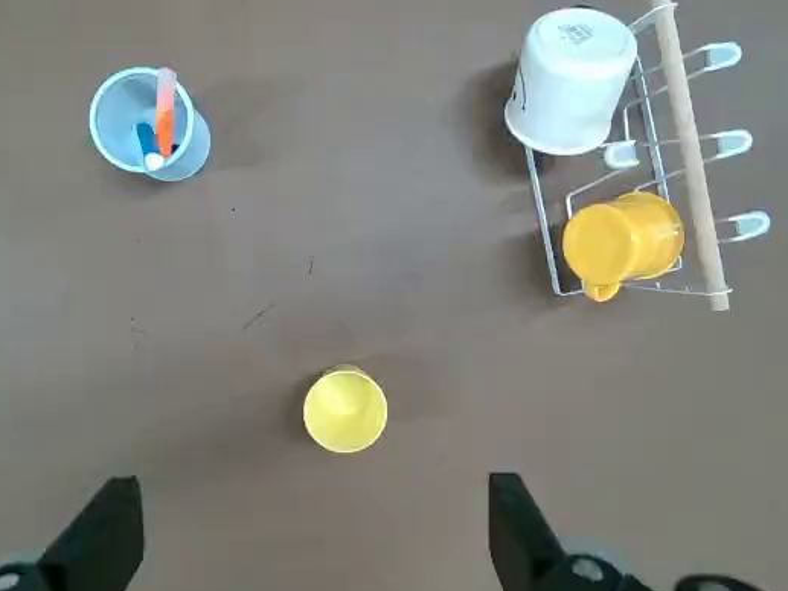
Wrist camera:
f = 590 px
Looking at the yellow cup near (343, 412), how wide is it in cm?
8.4

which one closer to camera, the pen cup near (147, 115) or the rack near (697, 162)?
rack

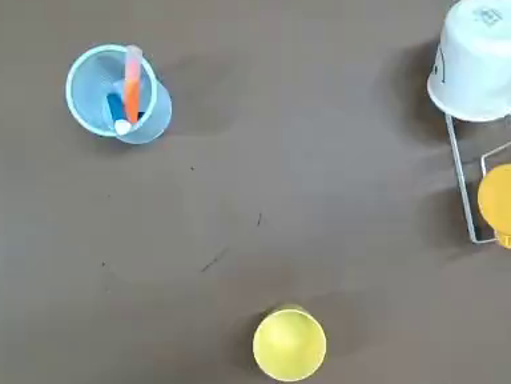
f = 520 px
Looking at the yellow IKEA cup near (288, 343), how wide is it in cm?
8.4

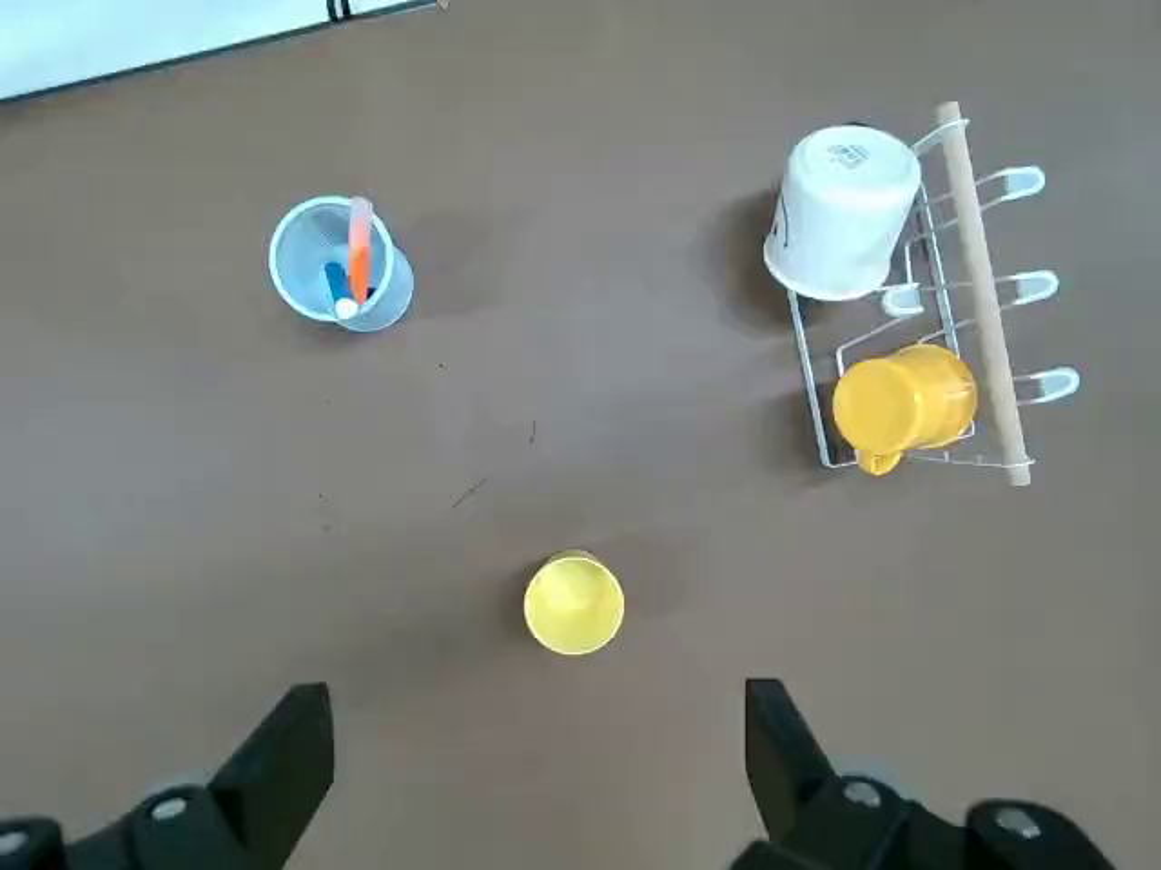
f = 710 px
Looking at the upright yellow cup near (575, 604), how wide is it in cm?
8.3

